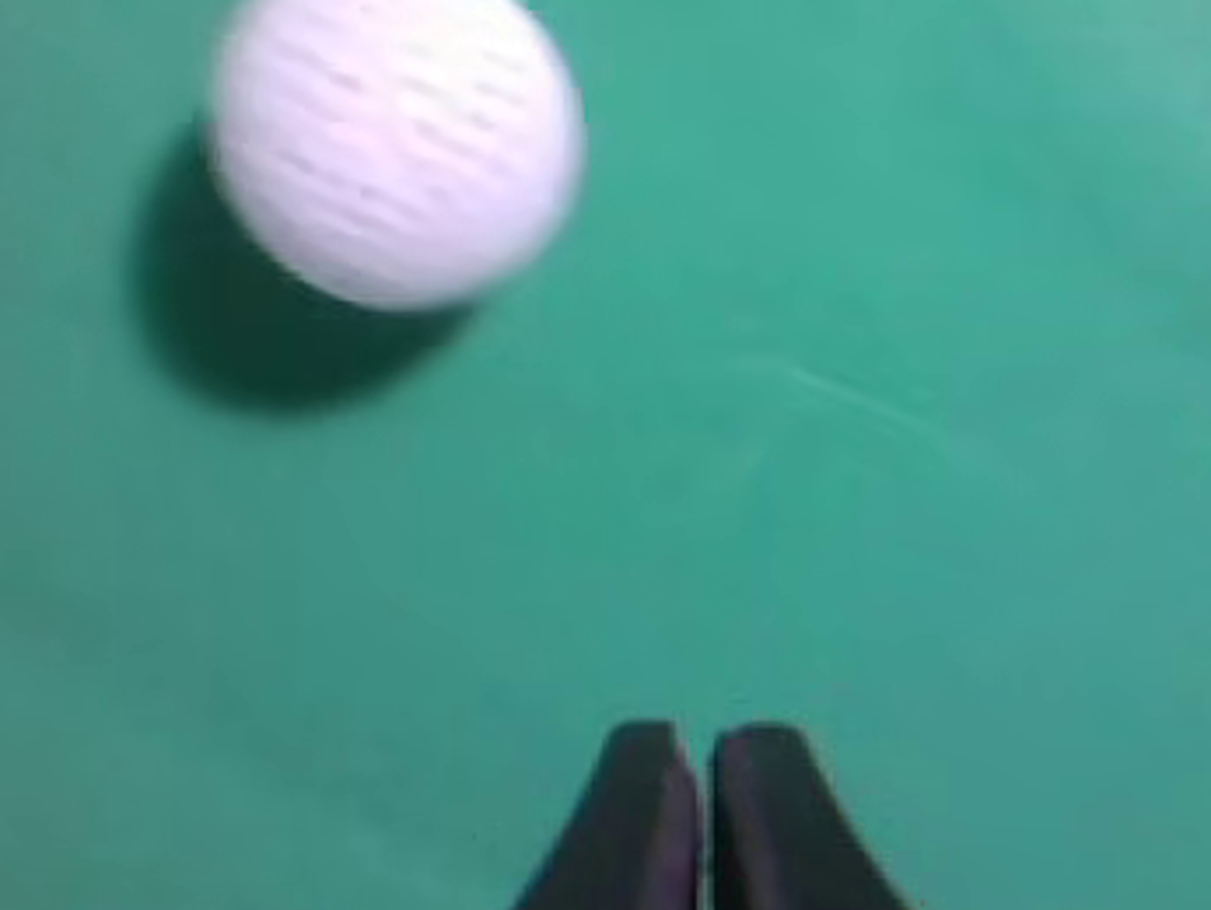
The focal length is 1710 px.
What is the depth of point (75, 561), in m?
0.22
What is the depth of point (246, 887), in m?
0.23
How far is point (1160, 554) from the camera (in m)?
0.22
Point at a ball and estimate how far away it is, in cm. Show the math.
Location: (397, 106)
Edge pixels: (211, 127), (582, 127)
Span in pixels = 582 - 211 = 371 px
Real span ≈ 3.9 cm
Depth = focal length * real span / span in pixels = 1710 * 3.9 / 371 = 18.0 cm
